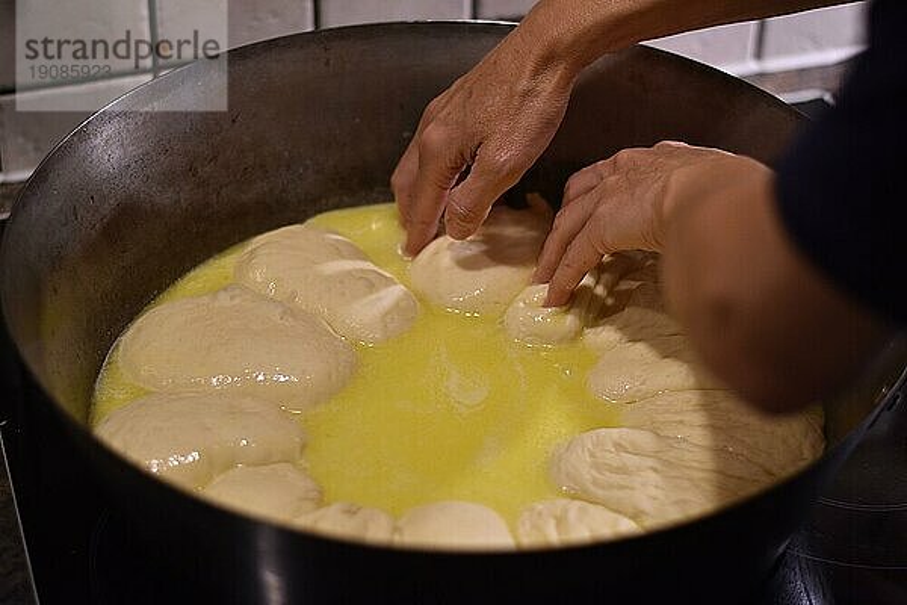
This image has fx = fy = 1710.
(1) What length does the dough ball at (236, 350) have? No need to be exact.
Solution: 0.11 meters
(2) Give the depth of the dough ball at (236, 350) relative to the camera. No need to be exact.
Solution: 0.84 meters
